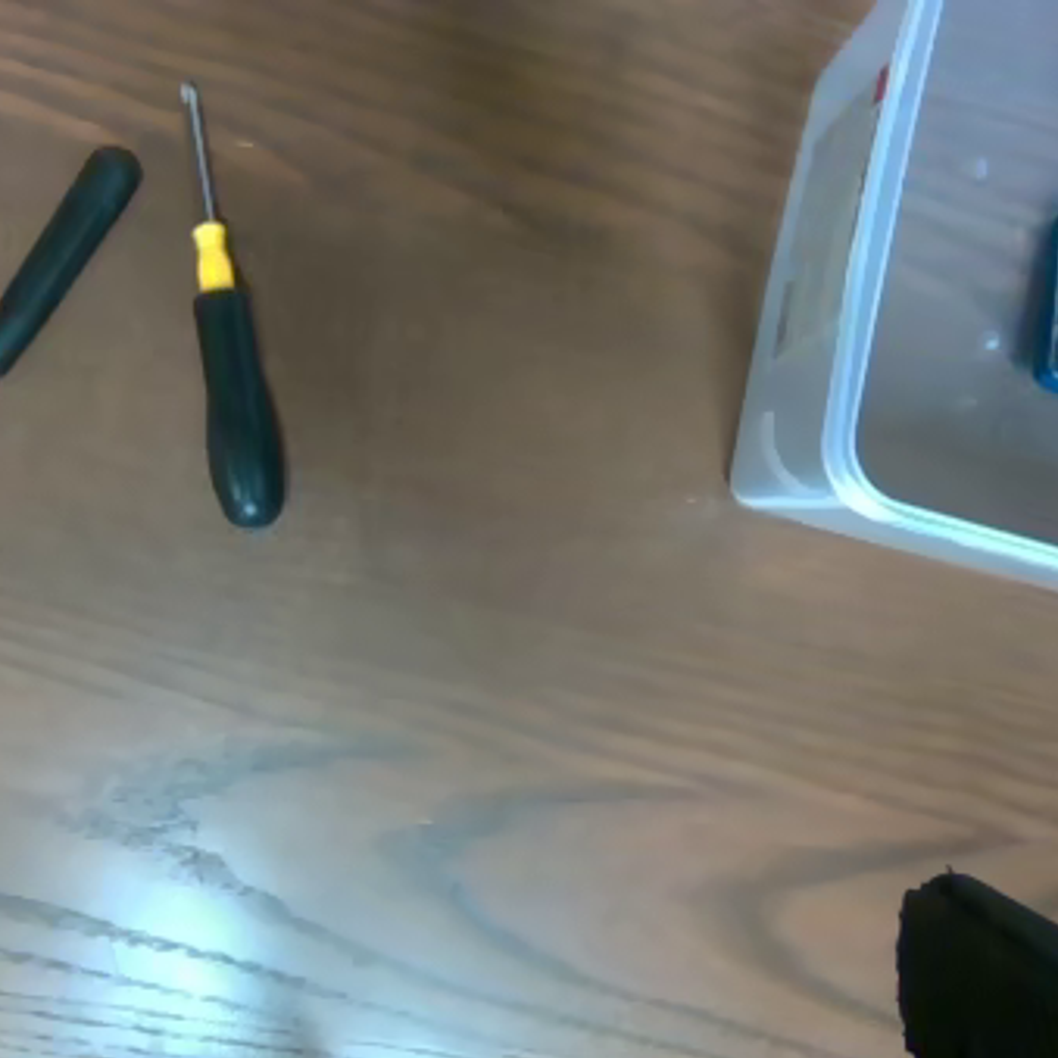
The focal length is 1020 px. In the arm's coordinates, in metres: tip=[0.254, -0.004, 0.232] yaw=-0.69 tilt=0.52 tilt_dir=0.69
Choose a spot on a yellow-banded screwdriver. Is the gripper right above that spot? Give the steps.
Yellow-banded screwdriver: at (223, 326)
Going straight down, the gripper lands at: (326, 705)
Error right in the picture ≈ -0.035 m
Error up in the picture ≈ 0.121 m
Picture right, in the arm's axes = (cos(yaw), sin(yaw)) = (cos(-0.69), sin(-0.69)) = (0.771, -0.637)
Picture up, in the arm's axes = (-sin(yaw), cos(yaw)) = (0.637, 0.771)
Move = error right × picture right + error up × picture up = -0.035 × (0.771, -0.637) + 0.121 × (0.637, 0.771) = (0.050, 0.116) m
New position = tip + move = (0.254, -0.004) + (0.050, 0.116) = (0.304, 0.112) m
Length of the move = √(0.050² + 0.116²) = 0.126 m
Lined up (within 0.02 m)? 0.126 ≥ 0.02, so no
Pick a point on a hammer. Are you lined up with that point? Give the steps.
Hammer: at (45, 273)
Going straight down, the gripper lands at: (326, 705)
Error right in the picture ≈ -0.093 m
Error up in the picture ≈ 0.140 m
Picture right, in the arm's axes = (cos(yaw), sin(yaw)) = (cos(-0.69), sin(-0.69)) = (0.771, -0.637)
Picture up, in the arm's axes = (-sin(yaw), cos(yaw)) = (0.637, 0.771)
Move = error right × picture right + error up × picture up = -0.093 × (0.771, -0.637) + 0.140 × (0.637, 0.771) = (0.017, 0.167) m
New position = tip + move = (0.254, -0.004) + (0.017, 0.167) = (0.271, 0.163) m
Length of the move = √(0.017² + 0.167²) = 0.168 m
Lined up (within 0.02 m)? 0.168 ≥ 0.02, so no
